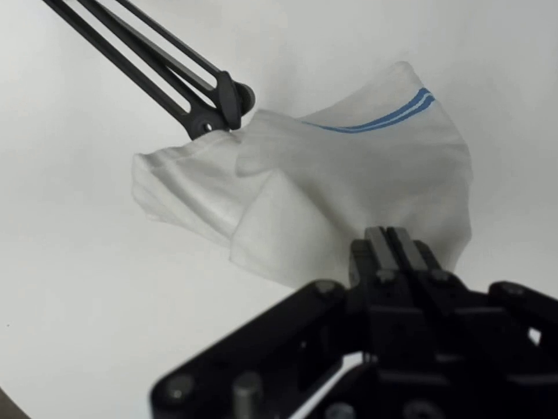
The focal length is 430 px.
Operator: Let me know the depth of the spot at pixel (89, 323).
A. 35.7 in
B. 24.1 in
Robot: B. 24.1 in
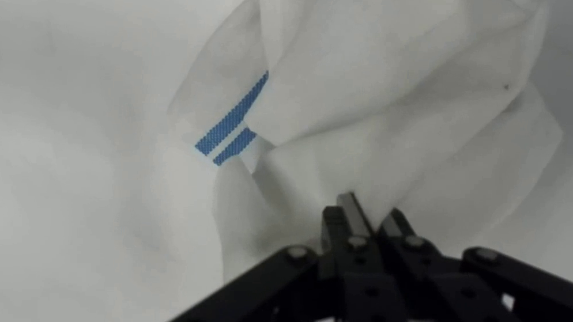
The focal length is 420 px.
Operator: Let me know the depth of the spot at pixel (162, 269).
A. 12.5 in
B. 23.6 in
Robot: A. 12.5 in
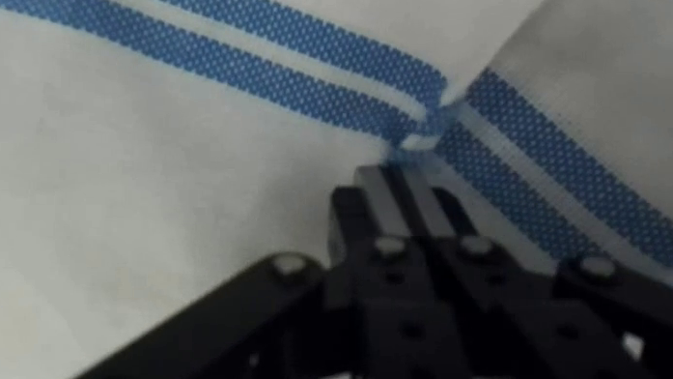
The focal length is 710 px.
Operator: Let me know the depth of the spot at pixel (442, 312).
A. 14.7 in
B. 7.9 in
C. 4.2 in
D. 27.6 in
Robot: C. 4.2 in
